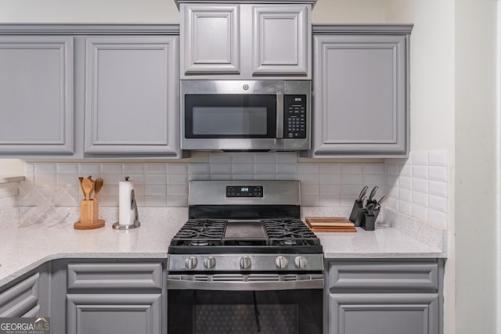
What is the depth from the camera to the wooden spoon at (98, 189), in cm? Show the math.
Opposite edges: (97, 177), (97, 198)
True span parallel to the image plane ≈ 13.0 cm
Span in the image = 198 − 177 = 21 px
Focal length ≈ 350 px
Distance = focal length × true span ÷ span in the image = 350 × 13.0 ÷ 21 = 216.7 cm
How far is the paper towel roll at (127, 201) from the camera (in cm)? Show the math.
Opposite edges: (126, 177), (126, 226)
True span parallel to the image plane ≈ 29.9 cm
Span in the image = 226 − 177 = 49 px
Distance = focal length × true span ÷ span in the image = 350 × 29.9 ÷ 49 = 213.6 cm
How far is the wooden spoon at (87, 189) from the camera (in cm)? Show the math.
Opposite edges: (83, 177), (89, 200)
True span parallel to the image plane ≈ 14.9 cm
Span in the image = √((89 − 83)² + (200 − 177)²) = 24 px
Distance = focal length × true span ÷ span in the image = 350 × 14.9 ÷ 24 = 217.3 cm
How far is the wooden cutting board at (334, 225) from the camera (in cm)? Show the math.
Opposite edges: (306, 224), (354, 224)
True span parallel to the image plane ≈ 27.9 cm
Span in the image = 354 − 306 = 48 px
Distance = focal length × true span ÷ span in the image = 350 × 27.9 ÷ 48 = 203.4 cm
